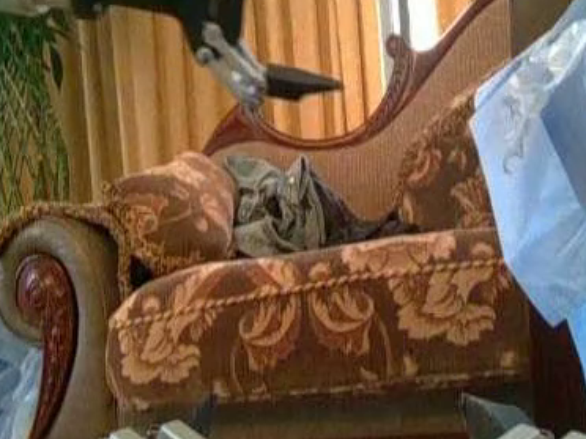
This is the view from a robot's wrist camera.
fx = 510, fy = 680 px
**Question:** Which one is closer to the lens, the spot at (155, 49) or the spot at (402, 342), in this image?
**Answer:** spot at (402, 342)

**Question:** i need the depth for the spot at (460, 65)
Use m. Number only.
**Answer:** 1.88

**Question:** How far off is the spot at (246, 153) from whoever took this picture? Use m. Number only.
**Answer:** 2.02

**Question:** Give me the depth of the spot at (372, 184). Use m. Number only.
**Answer:** 1.88

**Question:** distance from camera to the spot at (43, 159)? Use m. Number only.
**Answer:** 2.23

**Question:** The spot at (372, 184) is how far from the spot at (520, 317)? Use m. Number only.
**Answer:** 0.97

**Question:** please estimate depth for the spot at (520, 317)
Use m. Number only.
**Answer:** 0.94

**Question:** Using depth, how far is the spot at (460, 65) from the spot at (246, 153)? Use m. Number only.
**Answer:** 0.84

